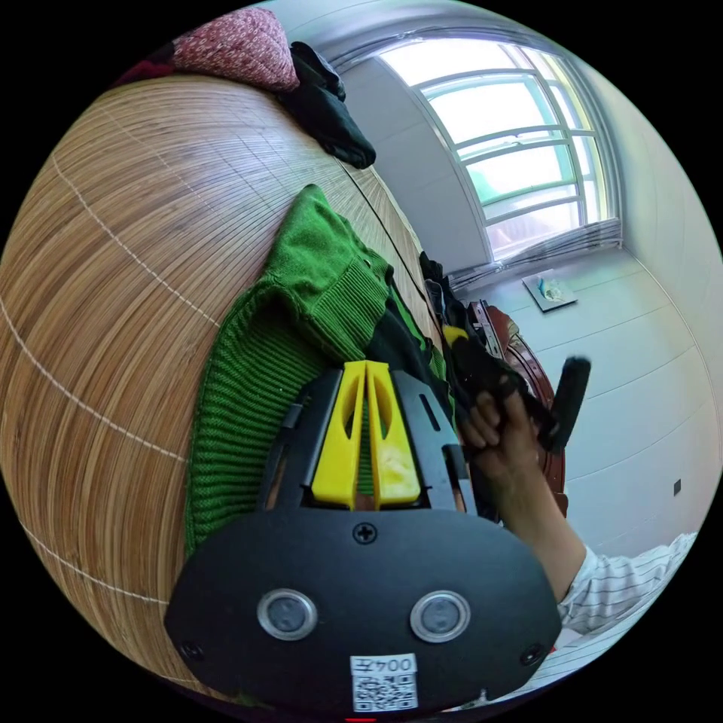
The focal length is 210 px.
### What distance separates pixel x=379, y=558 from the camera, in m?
Close to 0.041 metres.

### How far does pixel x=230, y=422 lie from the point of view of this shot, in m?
It's about 0.118 metres away.

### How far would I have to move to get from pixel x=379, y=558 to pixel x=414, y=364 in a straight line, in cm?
approx 38.5 centimetres

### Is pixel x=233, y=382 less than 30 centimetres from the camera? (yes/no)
yes

